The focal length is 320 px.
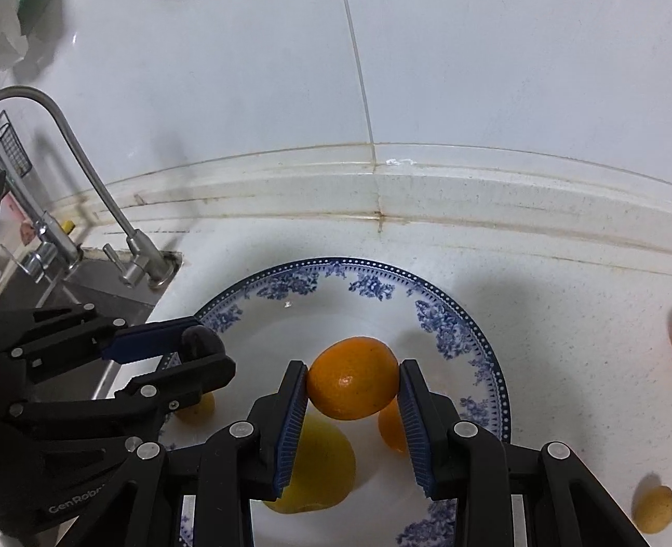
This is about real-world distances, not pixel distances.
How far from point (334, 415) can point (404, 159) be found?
0.19 meters

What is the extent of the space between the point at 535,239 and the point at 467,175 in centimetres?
7.6

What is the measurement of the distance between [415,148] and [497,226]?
9.0 cm

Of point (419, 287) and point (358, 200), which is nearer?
point (419, 287)

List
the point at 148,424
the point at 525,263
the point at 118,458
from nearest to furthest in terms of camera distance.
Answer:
the point at 118,458 < the point at 148,424 < the point at 525,263

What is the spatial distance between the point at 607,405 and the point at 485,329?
0.313 ft

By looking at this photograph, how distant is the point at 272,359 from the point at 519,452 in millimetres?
155

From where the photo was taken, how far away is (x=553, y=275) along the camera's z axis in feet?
0.63

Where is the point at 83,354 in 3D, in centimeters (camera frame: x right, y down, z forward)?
(-12.7, 3.9, 12.0)

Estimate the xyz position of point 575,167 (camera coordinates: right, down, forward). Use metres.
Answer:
(0.177, -0.082, 0.181)

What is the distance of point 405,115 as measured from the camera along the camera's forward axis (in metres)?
0.21

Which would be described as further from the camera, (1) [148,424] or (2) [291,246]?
(2) [291,246]

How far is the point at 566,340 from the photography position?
0.16 meters

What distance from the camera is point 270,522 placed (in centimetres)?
12.5

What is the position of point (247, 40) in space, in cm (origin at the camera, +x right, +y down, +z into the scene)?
(-6.8, -17.4, 18.7)

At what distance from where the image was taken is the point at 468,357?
15.9cm

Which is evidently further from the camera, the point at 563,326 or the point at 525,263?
the point at 525,263

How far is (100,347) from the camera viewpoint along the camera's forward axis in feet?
0.41

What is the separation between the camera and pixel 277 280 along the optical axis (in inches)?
8.92

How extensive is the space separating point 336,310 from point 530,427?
0.453 ft

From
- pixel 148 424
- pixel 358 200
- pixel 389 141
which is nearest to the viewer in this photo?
pixel 148 424

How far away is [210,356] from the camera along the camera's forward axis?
0.462ft

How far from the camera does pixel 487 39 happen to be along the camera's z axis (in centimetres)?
14.3
